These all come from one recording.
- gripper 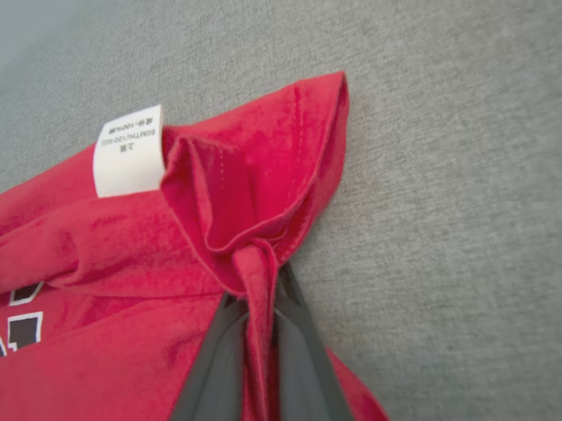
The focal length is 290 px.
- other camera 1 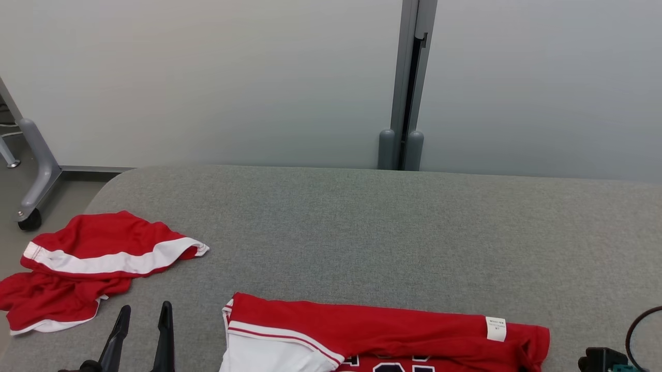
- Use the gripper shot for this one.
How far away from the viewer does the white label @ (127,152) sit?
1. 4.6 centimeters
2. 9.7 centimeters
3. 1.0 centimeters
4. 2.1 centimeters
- 2
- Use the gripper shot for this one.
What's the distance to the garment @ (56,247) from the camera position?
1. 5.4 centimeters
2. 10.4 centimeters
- 2
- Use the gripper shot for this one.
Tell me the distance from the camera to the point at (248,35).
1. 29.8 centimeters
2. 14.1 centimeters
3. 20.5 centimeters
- 2
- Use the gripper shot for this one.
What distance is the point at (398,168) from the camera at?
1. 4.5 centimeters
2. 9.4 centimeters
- 2
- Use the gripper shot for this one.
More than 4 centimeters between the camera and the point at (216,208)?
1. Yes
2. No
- 1
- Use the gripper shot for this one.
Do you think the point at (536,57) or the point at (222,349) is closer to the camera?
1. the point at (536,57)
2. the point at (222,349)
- 2
